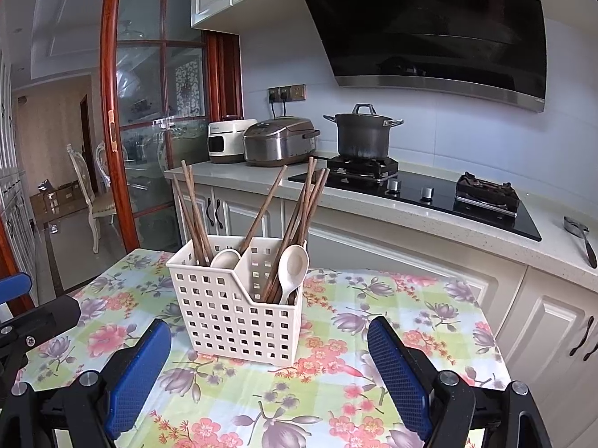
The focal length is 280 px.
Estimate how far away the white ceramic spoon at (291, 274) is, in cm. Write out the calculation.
Actual size: about 3.2 cm
Opposite edges: (278, 274), (305, 274)
Size in the image = 305 - 278 = 27 px
Depth = focal length * actual size / size in the image = 280 * 3.2 / 27 = 33.2 cm
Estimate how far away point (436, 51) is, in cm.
65.5
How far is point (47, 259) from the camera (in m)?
2.323
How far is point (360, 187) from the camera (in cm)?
78.6
